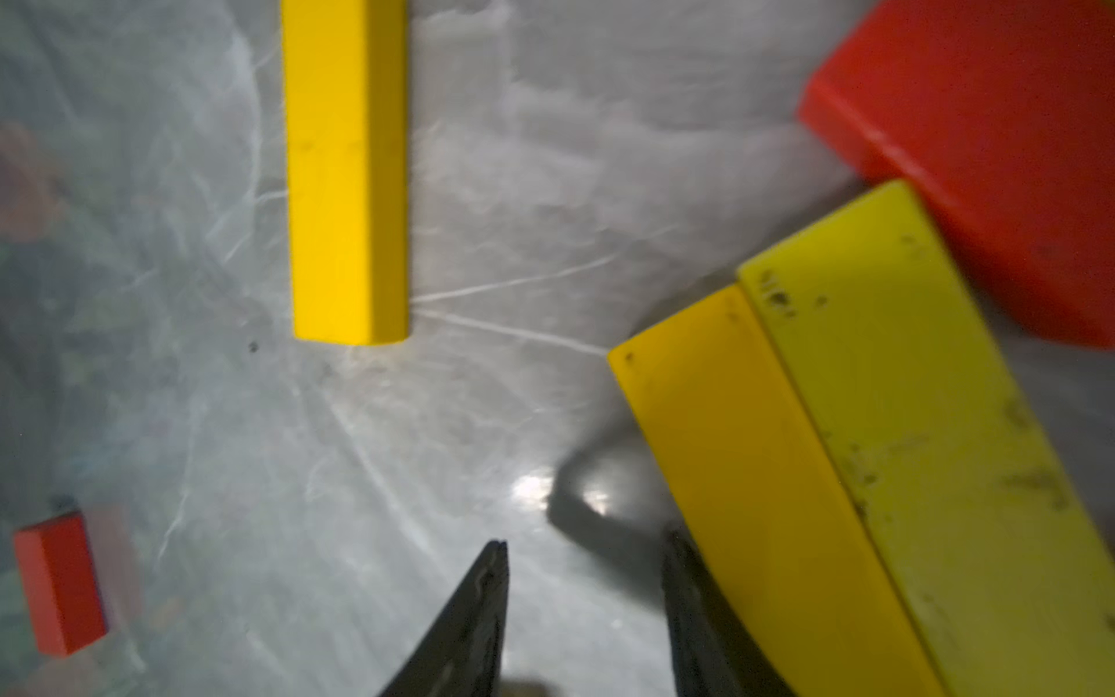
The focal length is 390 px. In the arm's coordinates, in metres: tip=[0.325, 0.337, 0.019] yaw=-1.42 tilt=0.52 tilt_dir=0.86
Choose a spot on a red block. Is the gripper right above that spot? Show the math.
Red block: pixel (989, 151)
Going straight down, the gripper lands at: (584, 543)
Offset right in the image ~ 0.071 m
Offset up in the image ~ 0.081 m
Image right, in the arm's axes = (cos(yaw), sin(yaw)) = (cos(-1.42), sin(-1.42)) = (0.150, -0.989)
Image up, in the arm's axes = (-sin(yaw), cos(yaw)) = (0.989, 0.150)
Move = offset right * image right + offset up * image up = 0.071 * (0.150, -0.989) + 0.081 * (0.989, 0.150) = (0.091, -0.058) m
Goal = tip + move = (0.325, 0.337) + (0.091, -0.058) = (0.416, 0.279) m
Distance to move = sqrt(0.091**2 + (-0.058)**2) = 0.108 m
Lined up (within 0.02 m)? 0.108 >= 0.02, so no
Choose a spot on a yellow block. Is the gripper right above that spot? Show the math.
Yellow block: pixel (874, 423)
Going straight down, the gripper lands at: (584, 543)
Offset right in the image ~ 0.057 m
Offset up in the image ~ 0.041 m
Image right, in the arm's axes = (cos(yaw), sin(yaw)) = (cos(-1.42), sin(-1.42)) = (0.150, -0.989)
Image up, in the arm's axes = (-sin(yaw), cos(yaw)) = (0.989, 0.150)
Move = offset right * image right + offset up * image up = 0.057 * (0.150, -0.989) + 0.041 * (0.989, 0.150) = (0.049, -0.050) m
Goal = tip + move = (0.325, 0.337) + (0.049, -0.050) = (0.374, 0.287) m
Distance to move = sqrt(0.049**2 + (-0.050)**2) = 0.070 m
Lined up (within 0.02 m)? 0.070 >= 0.02, so no
